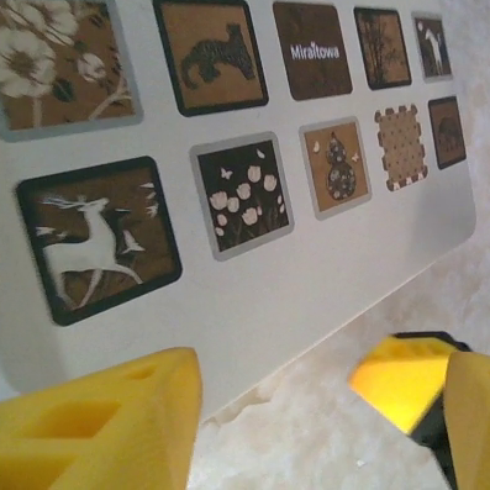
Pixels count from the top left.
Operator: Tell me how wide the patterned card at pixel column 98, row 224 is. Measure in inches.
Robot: 1.5 inches
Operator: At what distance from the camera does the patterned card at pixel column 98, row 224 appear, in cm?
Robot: 13.3 centimetres
